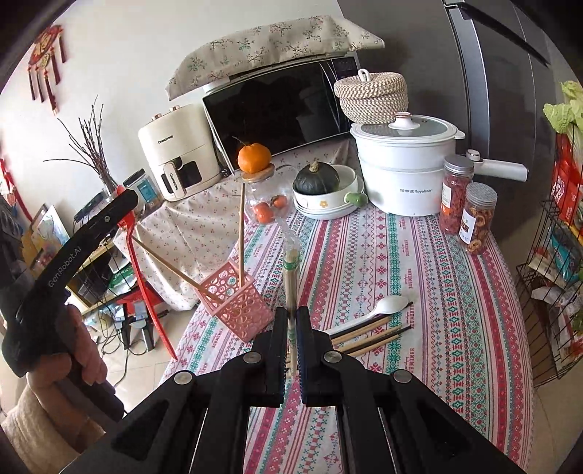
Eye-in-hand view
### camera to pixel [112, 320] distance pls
0.908 m

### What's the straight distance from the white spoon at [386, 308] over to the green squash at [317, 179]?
0.297 m

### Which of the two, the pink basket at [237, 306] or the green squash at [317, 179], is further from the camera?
the green squash

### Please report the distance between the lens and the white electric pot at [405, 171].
0.346 m

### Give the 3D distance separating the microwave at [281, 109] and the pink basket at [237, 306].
0.516 m

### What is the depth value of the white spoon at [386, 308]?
0.295 m

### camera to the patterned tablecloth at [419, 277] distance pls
0.323 m

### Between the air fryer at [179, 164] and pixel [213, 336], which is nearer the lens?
pixel [213, 336]

